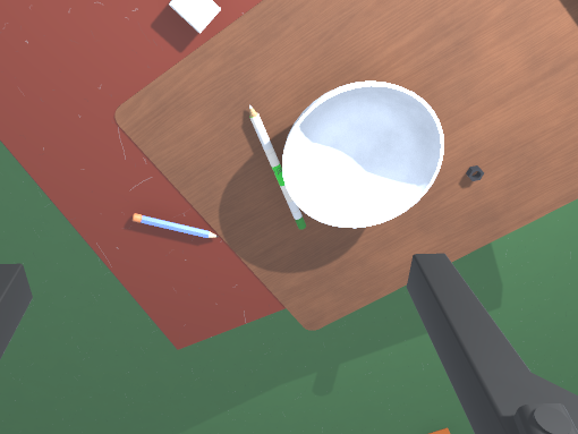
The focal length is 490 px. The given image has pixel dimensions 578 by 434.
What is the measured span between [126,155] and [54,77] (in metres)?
0.088

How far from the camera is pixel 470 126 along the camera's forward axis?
0.454 metres

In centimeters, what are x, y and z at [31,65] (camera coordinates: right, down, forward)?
(-21.0, -12.4, 37.7)

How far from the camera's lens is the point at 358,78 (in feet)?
1.364

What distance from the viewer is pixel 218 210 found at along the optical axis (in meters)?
0.474

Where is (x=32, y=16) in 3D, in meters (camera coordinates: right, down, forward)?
(-0.199, -0.155, 0.357)

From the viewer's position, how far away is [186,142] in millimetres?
430

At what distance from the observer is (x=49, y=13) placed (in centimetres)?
35.7

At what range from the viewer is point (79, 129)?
412 millimetres

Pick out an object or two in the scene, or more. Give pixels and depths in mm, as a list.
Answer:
- pencil (172, 226): 470 mm
- block (194, 6): 355 mm
- nut (477, 175): 481 mm
- pen (275, 166): 444 mm
- bowl (363, 154): 453 mm

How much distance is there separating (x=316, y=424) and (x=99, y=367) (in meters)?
0.809

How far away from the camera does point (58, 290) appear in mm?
1355

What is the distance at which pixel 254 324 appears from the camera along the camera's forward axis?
1510 mm

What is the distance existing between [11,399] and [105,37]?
1.629 m
